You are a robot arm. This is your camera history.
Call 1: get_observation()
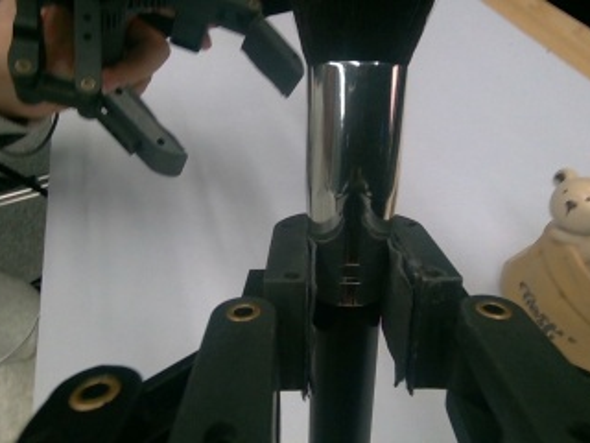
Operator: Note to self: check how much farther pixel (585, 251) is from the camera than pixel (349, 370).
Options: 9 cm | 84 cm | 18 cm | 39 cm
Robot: 9 cm
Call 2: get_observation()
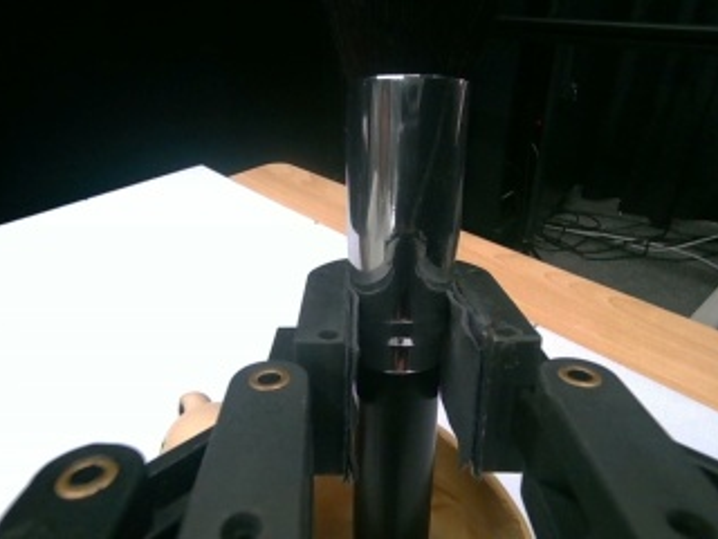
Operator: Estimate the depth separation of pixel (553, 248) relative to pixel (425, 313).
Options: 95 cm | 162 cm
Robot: 162 cm
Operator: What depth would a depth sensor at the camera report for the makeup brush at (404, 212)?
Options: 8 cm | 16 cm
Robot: 8 cm
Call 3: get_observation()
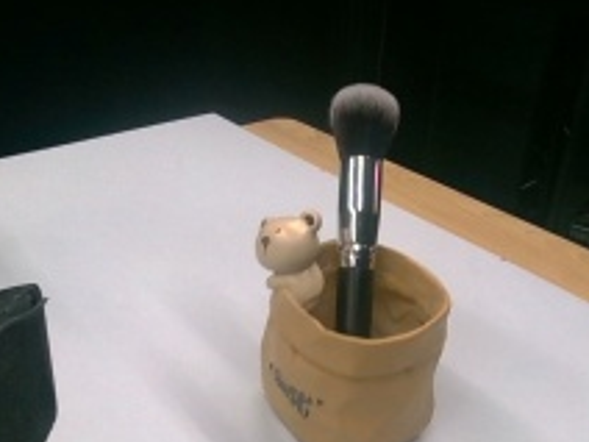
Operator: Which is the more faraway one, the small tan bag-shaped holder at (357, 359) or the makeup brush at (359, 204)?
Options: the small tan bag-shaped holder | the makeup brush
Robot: the makeup brush
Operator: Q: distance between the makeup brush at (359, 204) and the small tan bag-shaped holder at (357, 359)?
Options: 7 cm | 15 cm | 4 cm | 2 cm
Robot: 7 cm
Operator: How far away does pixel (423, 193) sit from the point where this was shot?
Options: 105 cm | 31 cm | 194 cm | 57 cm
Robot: 57 cm
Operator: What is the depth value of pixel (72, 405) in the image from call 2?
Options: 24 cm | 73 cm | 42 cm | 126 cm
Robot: 24 cm
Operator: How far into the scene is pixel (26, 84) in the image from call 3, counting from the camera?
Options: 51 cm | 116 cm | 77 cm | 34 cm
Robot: 77 cm
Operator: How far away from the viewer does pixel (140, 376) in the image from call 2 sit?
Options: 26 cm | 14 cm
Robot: 26 cm
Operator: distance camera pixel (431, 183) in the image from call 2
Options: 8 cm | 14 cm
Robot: 8 cm
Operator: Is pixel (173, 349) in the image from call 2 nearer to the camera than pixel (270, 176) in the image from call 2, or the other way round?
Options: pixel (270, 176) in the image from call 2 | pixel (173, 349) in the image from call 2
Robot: pixel (173, 349) in the image from call 2
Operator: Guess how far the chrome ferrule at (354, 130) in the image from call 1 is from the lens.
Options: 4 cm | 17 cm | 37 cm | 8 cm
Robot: 8 cm
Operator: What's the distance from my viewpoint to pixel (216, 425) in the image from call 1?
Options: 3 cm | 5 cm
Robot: 5 cm
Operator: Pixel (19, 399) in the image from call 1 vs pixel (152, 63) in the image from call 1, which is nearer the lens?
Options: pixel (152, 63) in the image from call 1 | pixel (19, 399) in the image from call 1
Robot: pixel (152, 63) in the image from call 1
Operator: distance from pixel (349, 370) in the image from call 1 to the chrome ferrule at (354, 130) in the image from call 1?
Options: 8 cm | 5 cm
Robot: 5 cm
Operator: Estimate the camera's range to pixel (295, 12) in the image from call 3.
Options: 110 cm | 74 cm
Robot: 110 cm
